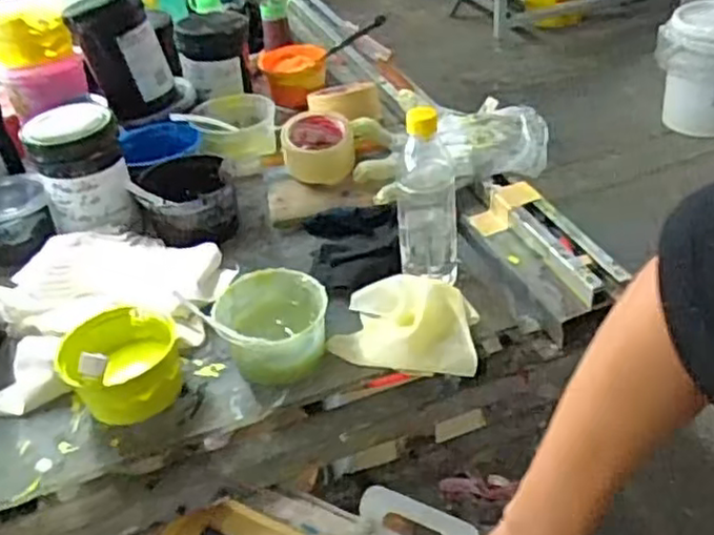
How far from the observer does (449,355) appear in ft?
2.521

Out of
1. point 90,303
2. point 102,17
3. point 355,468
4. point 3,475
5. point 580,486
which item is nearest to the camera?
point 580,486

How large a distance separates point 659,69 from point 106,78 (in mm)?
1906

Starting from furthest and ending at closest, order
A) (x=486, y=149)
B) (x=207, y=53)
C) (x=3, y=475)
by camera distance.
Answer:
(x=207, y=53) → (x=486, y=149) → (x=3, y=475)

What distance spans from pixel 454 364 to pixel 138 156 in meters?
0.619

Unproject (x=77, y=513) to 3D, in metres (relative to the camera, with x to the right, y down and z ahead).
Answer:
(-0.277, 0.244, 0.726)

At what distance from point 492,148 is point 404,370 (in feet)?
1.218

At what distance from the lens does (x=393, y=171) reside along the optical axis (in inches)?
39.31

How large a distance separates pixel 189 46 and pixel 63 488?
0.762m

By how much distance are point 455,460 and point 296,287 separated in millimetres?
270

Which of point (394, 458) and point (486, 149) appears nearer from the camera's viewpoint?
point (394, 458)

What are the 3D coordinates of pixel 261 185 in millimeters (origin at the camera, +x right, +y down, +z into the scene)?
(-139, -119, 1074)

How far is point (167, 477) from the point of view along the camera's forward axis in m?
0.746

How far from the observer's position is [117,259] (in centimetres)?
93.0

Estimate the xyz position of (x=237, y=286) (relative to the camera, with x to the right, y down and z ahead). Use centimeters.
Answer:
(-13.0, 2.1, 79.9)

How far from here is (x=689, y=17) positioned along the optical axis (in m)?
2.335

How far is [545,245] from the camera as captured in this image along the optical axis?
86.2 cm

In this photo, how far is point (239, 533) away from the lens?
764 millimetres

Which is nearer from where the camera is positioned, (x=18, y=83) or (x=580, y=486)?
(x=580, y=486)

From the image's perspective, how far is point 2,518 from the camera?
705 millimetres

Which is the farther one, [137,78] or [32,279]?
[137,78]

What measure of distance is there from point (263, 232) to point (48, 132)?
29.7 cm

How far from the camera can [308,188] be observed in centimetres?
102.1
